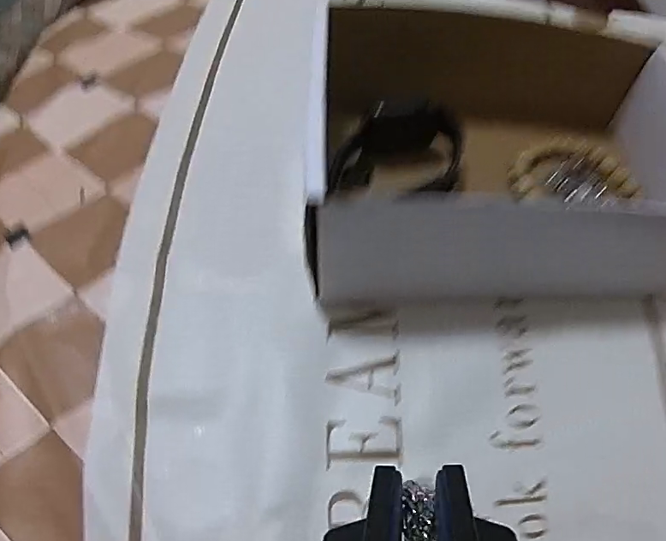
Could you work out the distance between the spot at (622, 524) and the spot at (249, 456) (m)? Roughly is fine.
0.15 m.
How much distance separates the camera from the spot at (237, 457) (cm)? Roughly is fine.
18 cm.
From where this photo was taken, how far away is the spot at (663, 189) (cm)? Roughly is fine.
23 cm.
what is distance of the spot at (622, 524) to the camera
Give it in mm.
168 mm.
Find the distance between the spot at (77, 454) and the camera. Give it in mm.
183 mm.
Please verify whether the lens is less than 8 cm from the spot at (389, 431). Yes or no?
No.
